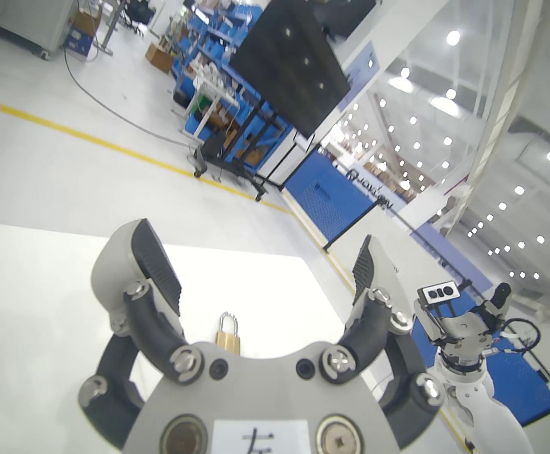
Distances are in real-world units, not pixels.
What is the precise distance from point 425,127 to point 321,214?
6411 millimetres

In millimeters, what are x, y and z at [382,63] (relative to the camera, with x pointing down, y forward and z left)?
(-2135, 2544, -1513)

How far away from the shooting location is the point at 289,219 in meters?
3.194

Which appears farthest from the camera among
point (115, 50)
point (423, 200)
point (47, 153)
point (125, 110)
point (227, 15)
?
point (423, 200)

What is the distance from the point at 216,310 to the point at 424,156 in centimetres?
881.7

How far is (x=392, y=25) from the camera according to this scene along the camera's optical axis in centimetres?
222.7

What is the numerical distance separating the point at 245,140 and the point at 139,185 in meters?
1.772

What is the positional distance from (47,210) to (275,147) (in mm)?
2790

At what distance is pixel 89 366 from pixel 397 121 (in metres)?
9.292

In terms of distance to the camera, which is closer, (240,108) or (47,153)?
(47,153)

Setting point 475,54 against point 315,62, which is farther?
point 475,54

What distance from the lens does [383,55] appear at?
247.2 cm

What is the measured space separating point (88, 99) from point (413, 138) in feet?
28.497

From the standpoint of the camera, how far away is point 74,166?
49.19 inches

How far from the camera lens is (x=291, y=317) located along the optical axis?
505 mm

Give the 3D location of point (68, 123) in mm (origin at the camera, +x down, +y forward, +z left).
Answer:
(-788, 1451, 1518)

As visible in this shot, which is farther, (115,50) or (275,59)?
(115,50)

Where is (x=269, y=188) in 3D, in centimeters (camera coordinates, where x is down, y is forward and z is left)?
(-65.6, 354.5, -3.9)

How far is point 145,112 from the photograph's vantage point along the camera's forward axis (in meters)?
2.503

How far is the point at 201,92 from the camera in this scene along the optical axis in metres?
3.201

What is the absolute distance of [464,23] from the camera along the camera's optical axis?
4.073 m

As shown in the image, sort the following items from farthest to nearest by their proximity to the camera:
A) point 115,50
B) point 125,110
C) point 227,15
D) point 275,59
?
1. point 227,15
2. point 115,50
3. point 125,110
4. point 275,59

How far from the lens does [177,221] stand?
153.8 centimetres
